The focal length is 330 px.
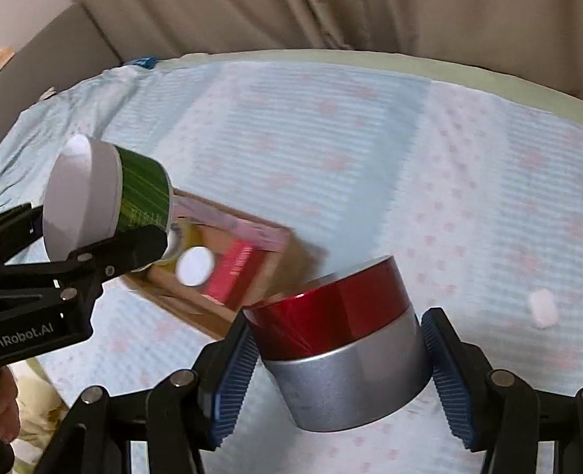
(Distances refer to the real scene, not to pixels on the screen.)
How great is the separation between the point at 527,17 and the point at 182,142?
32.54 inches

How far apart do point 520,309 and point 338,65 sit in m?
0.65

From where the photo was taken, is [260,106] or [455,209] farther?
[260,106]

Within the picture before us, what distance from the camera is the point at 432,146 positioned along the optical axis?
1.664 feet

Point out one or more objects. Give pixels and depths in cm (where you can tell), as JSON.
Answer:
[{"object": "bed", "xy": [498, 186], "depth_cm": 43.5}, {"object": "cardboard box", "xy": [281, 271], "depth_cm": 41.2}, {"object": "red-and-silver tin", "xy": [344, 340], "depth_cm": 8.0}, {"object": "green canister", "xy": [143, 192]}]

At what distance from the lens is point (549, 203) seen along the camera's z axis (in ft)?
1.28

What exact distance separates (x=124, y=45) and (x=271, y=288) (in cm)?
141.4

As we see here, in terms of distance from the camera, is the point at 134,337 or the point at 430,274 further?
the point at 134,337

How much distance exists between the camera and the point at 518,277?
368mm

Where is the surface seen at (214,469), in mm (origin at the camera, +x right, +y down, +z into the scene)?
(-127, 338, 378)

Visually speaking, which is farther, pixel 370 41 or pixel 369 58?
pixel 370 41

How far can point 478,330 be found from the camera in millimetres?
361

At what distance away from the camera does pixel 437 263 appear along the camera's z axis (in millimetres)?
421

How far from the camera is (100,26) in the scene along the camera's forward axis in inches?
42.00

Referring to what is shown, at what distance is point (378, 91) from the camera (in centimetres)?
60.8

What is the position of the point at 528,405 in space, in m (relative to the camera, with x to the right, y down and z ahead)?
(0.052, 0.040, 0.052)

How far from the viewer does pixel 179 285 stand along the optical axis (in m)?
0.55

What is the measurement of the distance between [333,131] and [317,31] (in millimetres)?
400
